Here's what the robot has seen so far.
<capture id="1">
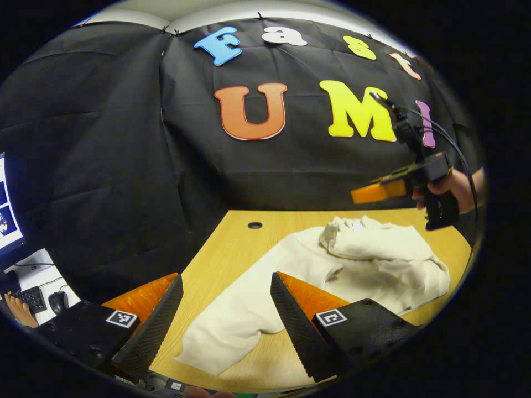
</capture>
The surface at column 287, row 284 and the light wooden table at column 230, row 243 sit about forty-one centimetres from each other.
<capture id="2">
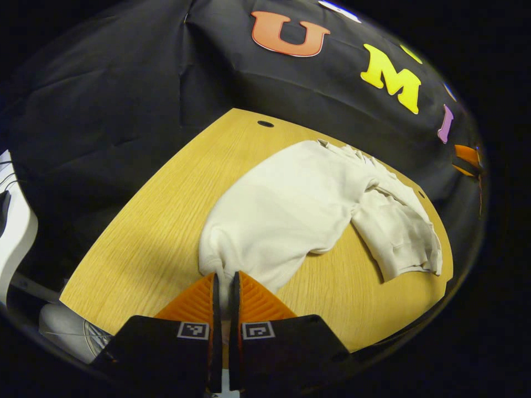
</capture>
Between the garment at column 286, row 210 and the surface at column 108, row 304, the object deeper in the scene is the garment at column 286, row 210.
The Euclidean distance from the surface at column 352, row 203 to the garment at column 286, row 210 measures thirteen centimetres.
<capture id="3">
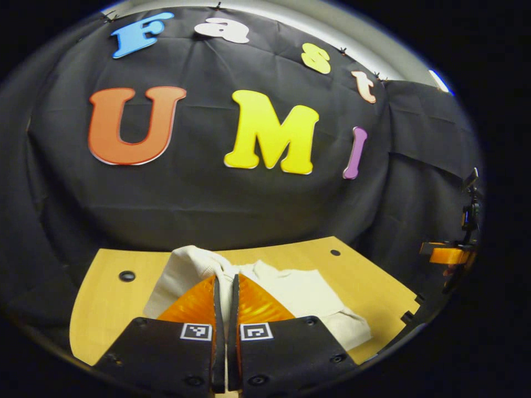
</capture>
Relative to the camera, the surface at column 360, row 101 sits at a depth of sixty-nine centimetres.
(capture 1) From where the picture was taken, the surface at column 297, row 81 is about fifty-nine centimetres away.
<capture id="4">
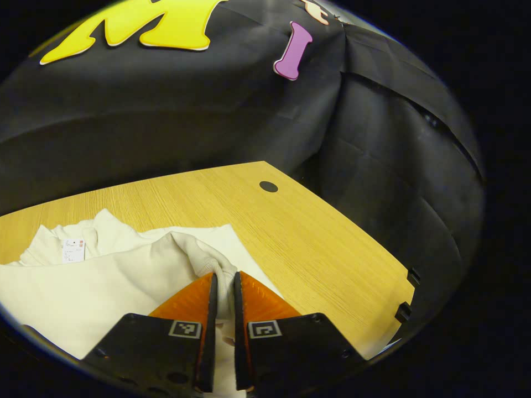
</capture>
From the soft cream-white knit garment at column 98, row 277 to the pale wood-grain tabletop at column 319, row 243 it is thirty-eight centimetres.
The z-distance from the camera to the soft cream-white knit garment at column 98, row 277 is twelve centimetres.
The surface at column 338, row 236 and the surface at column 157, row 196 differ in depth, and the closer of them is the surface at column 157, row 196.
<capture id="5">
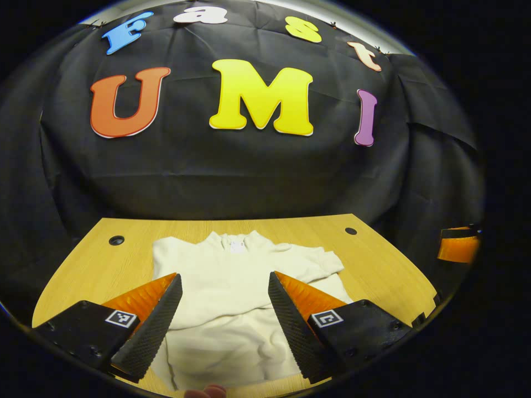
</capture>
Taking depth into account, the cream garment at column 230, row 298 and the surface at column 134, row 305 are twenty-five centimetres apart.
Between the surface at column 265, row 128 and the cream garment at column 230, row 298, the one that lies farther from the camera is the surface at column 265, row 128.
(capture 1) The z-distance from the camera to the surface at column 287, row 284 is twelve centimetres.
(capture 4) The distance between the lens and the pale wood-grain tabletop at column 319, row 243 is thirty-four centimetres.
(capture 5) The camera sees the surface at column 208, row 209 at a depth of fifty-nine centimetres.
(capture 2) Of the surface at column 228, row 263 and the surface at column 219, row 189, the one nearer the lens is the surface at column 228, row 263.
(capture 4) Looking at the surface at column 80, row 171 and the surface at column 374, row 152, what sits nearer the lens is the surface at column 80, row 171.
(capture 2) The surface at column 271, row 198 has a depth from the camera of twenty-two centimetres.
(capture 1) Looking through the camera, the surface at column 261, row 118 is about sixty-six centimetres away.
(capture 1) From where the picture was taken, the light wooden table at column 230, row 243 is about fifty-one centimetres away.
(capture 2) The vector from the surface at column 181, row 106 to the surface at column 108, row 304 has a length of seventy-six centimetres.
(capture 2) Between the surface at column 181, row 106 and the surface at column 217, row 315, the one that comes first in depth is the surface at column 217, row 315.
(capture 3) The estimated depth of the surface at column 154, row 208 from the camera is forty-eight centimetres.
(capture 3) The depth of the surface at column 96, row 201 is thirty-seven centimetres.
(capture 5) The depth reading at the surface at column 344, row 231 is sixty-two centimetres.
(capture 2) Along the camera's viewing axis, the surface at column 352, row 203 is twenty-seven centimetres out.
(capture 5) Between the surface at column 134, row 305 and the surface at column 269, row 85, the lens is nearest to the surface at column 134, row 305.
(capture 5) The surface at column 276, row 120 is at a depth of fifty-two centimetres.
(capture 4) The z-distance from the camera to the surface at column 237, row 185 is forty-four centimetres.
